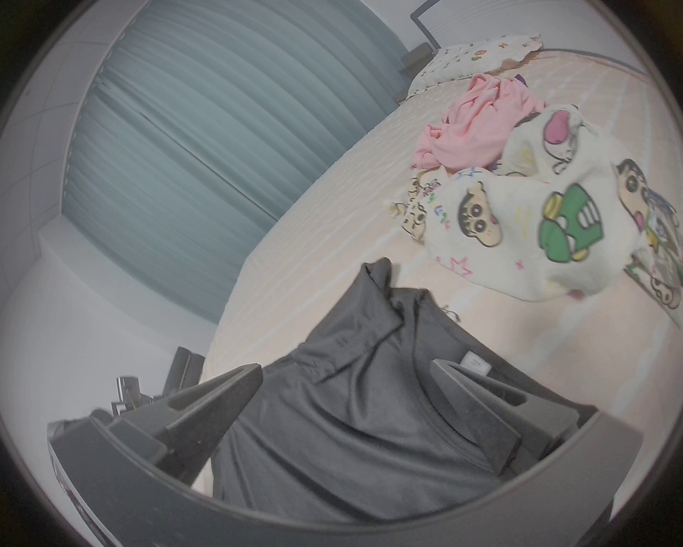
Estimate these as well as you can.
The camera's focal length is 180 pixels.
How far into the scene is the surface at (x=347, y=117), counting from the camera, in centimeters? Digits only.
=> 107.5
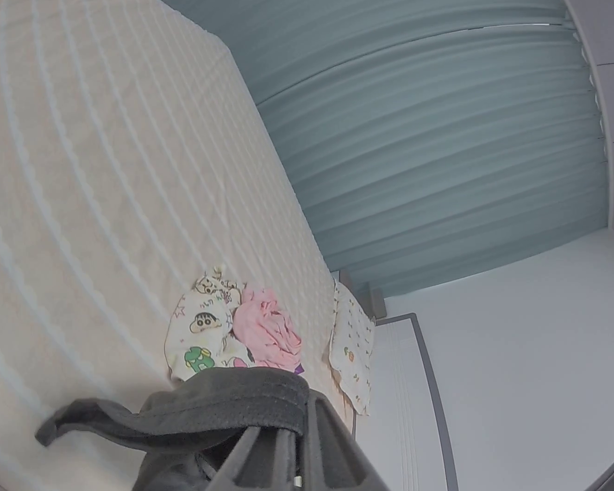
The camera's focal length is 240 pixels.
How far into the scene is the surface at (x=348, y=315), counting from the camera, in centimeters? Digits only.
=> 127.0
